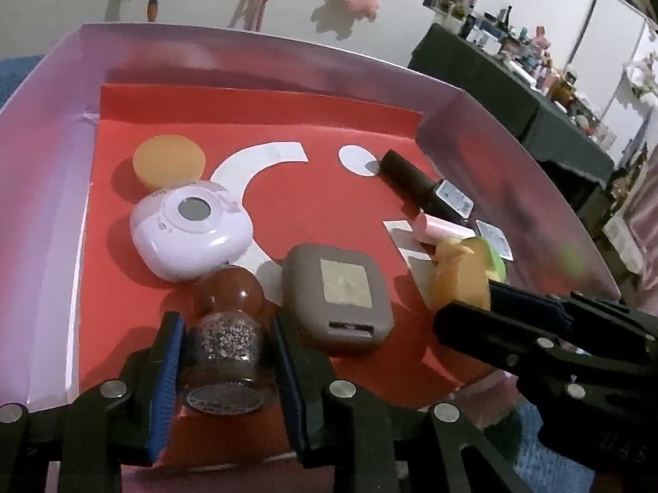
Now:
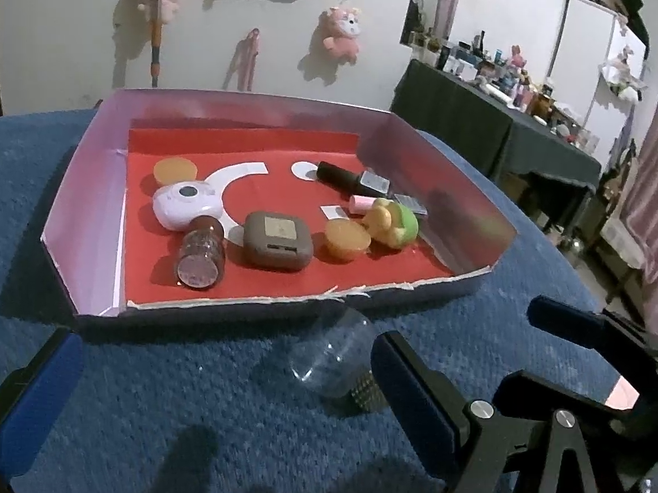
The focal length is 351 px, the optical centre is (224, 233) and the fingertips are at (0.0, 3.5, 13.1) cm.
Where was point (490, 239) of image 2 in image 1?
[573, 274]
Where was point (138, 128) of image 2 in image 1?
[116, 83]
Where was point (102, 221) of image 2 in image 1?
[49, 245]
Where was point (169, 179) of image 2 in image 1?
[161, 176]
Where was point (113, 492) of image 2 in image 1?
out of view
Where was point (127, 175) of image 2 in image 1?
[94, 158]
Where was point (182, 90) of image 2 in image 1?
[183, 28]
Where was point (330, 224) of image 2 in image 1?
[407, 268]
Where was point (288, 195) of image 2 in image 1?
[337, 199]
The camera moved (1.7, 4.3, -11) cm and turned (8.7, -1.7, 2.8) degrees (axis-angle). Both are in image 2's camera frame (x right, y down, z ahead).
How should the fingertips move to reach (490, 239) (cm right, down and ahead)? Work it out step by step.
Match in image 1: (573, 274)
Lens distortion: too large to triangulate
Estimated depth ≈ 22.9 cm
Right of the camera ≈ 22.0 cm
Down from the camera ≈ 0.4 cm
From the fingertips = (right, down, depth) - fingertips = (22.0, 0.4, 22.9) - (0.0, 3.5, 13.1) = (22.0, -3.1, 9.8) cm
Between the fingers? no
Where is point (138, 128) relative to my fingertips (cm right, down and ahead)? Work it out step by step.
Match in image 1: (116, 83)
Lens distortion: too large to triangulate
Estimated depth ≈ 32.8 cm
Right of the camera ≈ -8.5 cm
Down from the camera ≈ -10.4 cm
From the fingertips = (right, down, depth) - fingertips = (-8.5, -10.4, 32.8) - (0.0, 3.5, 13.1) = (-8.5, -13.9, 19.7) cm
Between the fingers? no
